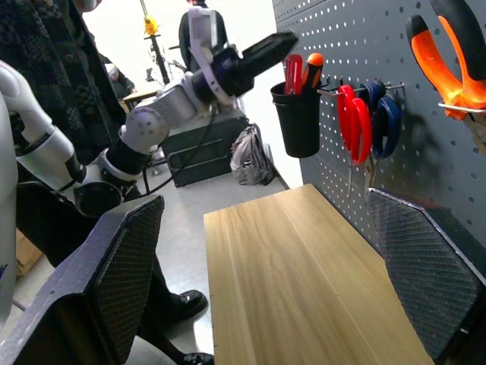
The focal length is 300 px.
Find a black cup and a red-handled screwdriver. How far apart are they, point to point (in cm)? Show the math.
Black cup: at (298, 117), depth ≈ 45.0 cm
Red-handled screwdriver: at (292, 72), depth ≈ 41.8 cm
Gap in the image plane ≈ 5.8 cm
Depth gap = 45.0 − 41.8 = 3.2 cm
Distance = √(gap in the image plane² + depth gap²) = √(5.8² + 3.2²) = 6.6 cm
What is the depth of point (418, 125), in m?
0.316
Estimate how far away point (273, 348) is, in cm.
38.4
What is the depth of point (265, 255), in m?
0.560
